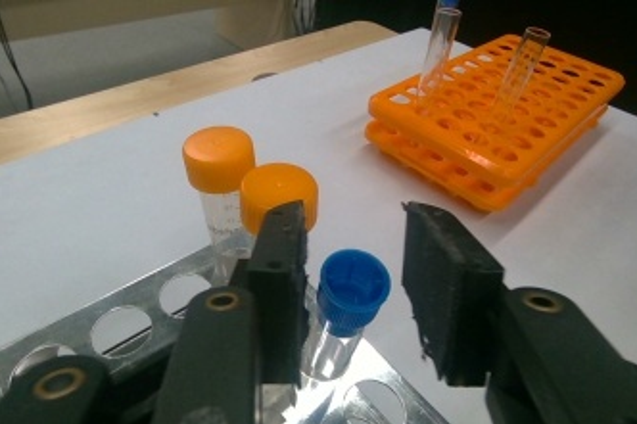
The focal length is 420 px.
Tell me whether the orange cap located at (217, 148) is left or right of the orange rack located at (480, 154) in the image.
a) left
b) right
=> a
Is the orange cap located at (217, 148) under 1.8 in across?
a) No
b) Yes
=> b
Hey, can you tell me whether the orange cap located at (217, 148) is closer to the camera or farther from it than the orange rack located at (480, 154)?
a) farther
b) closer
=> b
